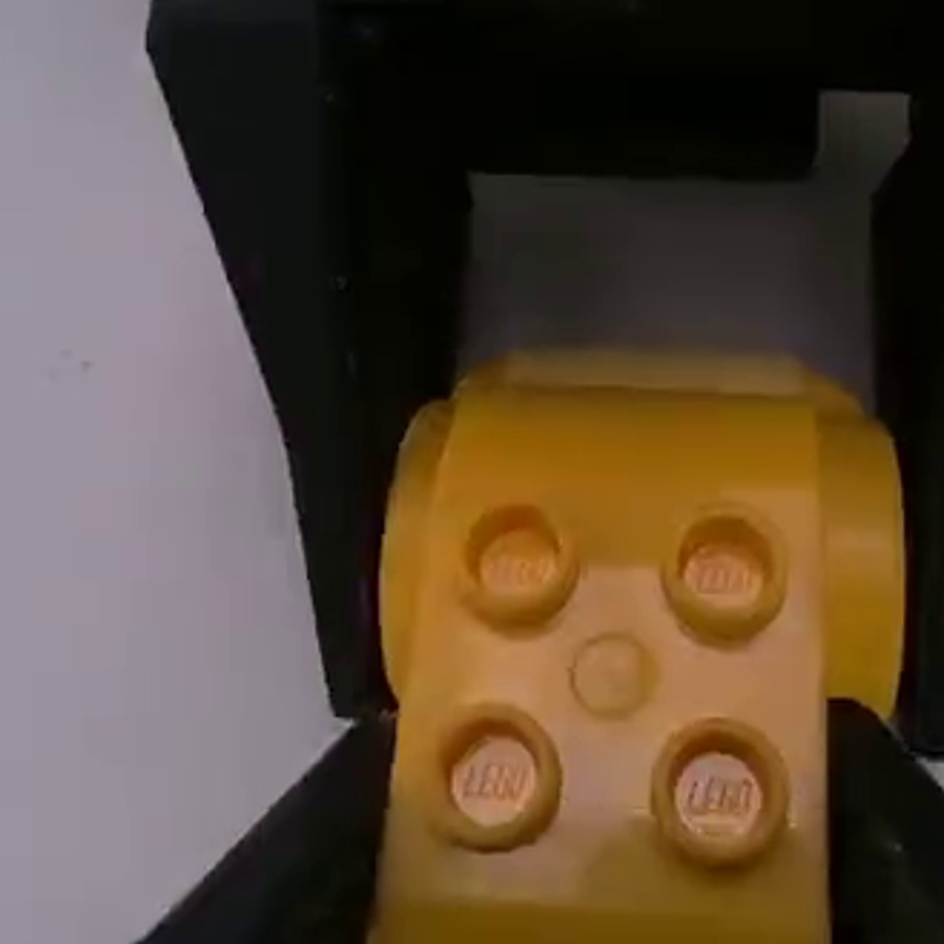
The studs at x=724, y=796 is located 1.7 cm from the end effector's fingertips.
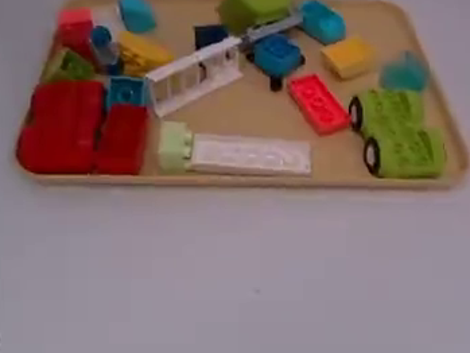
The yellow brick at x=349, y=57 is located 44.2 cm from the end effector's fingertips.
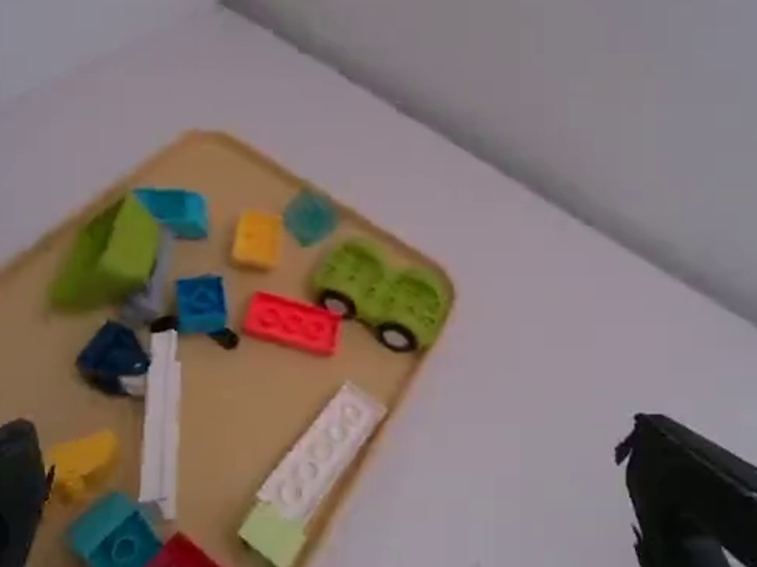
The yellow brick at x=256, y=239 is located 35.7 cm from the end effector's fingertips.
